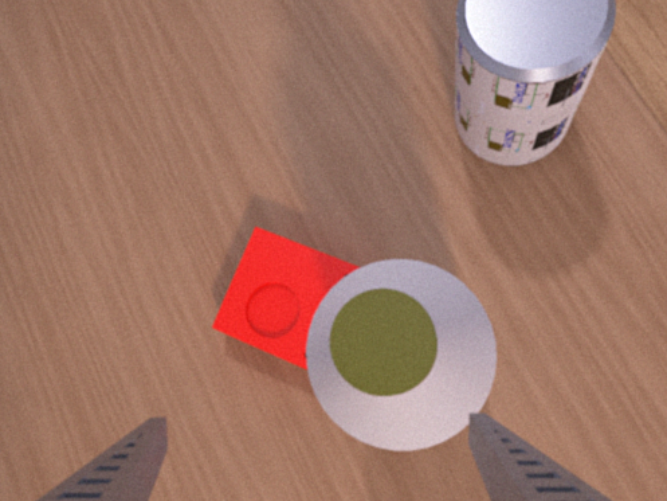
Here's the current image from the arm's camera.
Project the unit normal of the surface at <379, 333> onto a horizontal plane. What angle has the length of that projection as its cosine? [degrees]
90
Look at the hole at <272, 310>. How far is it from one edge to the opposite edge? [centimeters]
3
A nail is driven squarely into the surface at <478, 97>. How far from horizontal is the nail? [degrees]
0
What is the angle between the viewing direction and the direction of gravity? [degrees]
15
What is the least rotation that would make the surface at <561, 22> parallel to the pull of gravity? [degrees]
90
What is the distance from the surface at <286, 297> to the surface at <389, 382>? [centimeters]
21
